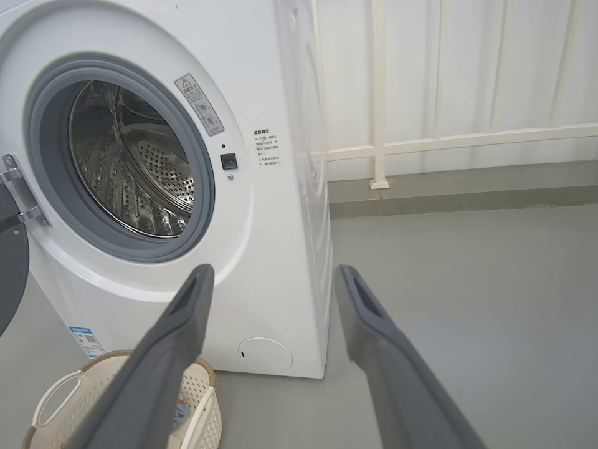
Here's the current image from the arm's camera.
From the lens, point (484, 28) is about 39.7in away.
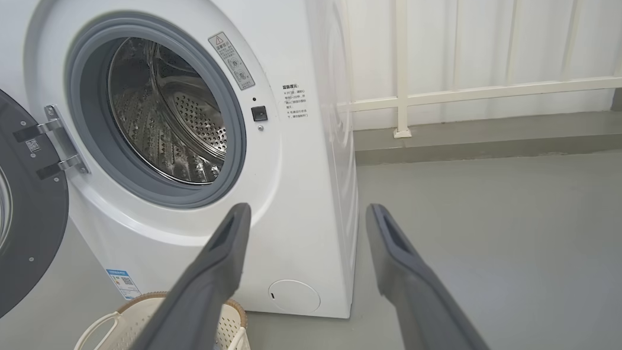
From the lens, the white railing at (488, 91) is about 44.0in away.
